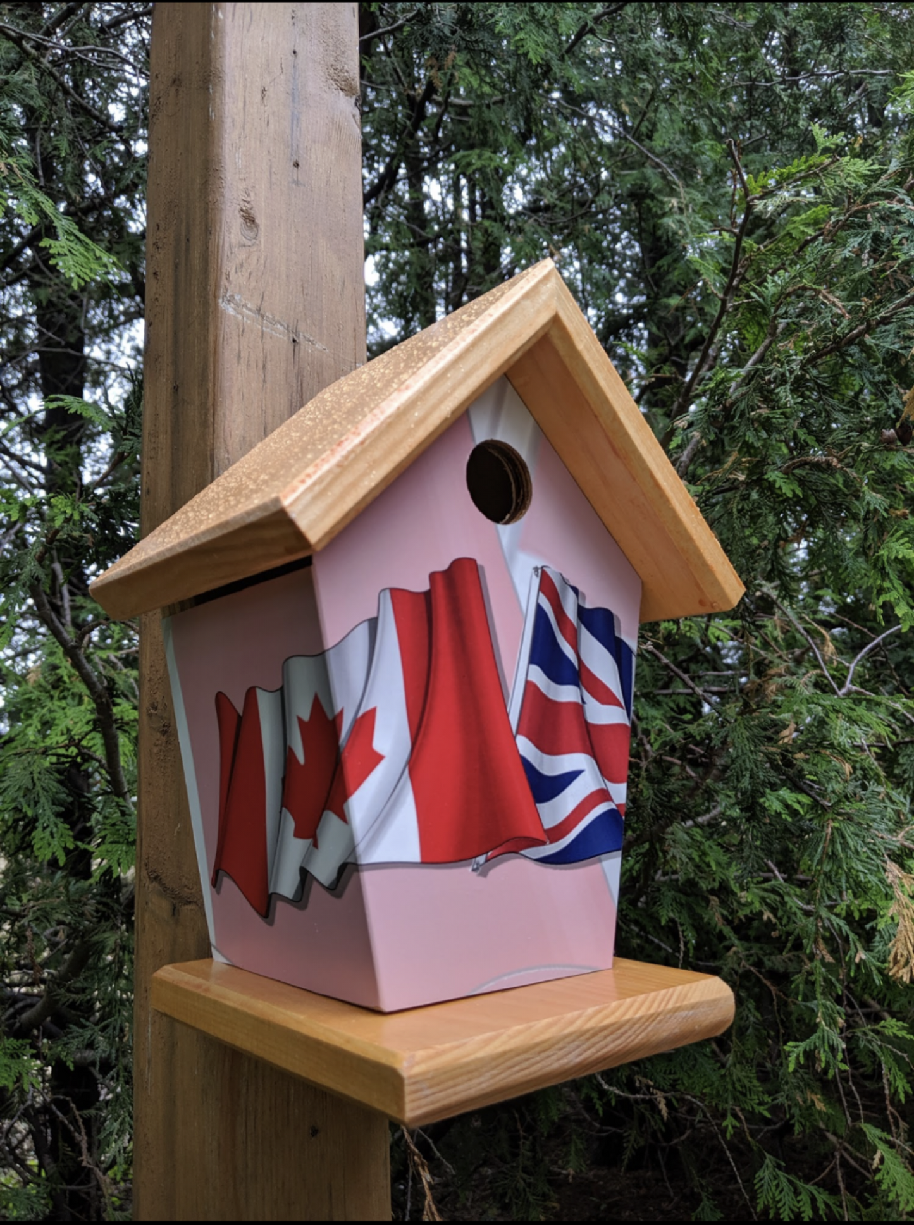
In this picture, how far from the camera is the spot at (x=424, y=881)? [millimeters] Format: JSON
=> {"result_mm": 519}
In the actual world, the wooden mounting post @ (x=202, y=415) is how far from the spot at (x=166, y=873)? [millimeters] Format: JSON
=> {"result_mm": 201}
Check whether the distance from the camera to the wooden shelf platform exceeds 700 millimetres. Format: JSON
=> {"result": false}
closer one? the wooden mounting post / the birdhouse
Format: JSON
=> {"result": "birdhouse"}
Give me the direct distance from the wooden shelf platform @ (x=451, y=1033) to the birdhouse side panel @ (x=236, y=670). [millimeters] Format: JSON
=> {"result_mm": 172}
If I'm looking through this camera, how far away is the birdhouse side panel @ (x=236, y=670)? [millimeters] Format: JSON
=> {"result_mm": 568}
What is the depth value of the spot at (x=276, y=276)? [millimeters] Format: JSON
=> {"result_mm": 650}
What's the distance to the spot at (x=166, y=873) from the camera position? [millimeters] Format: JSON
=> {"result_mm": 623}
